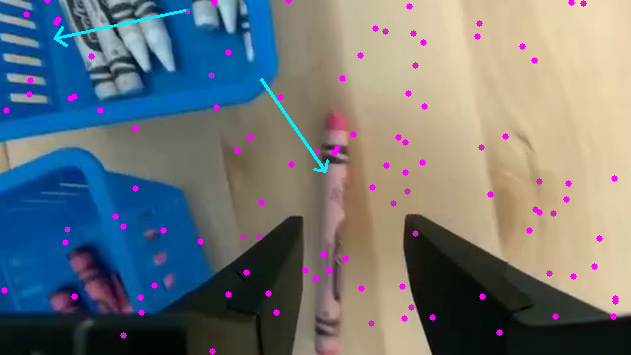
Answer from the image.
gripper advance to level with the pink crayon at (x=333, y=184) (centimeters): 3.0
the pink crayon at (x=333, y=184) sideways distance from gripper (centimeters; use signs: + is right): -0.7
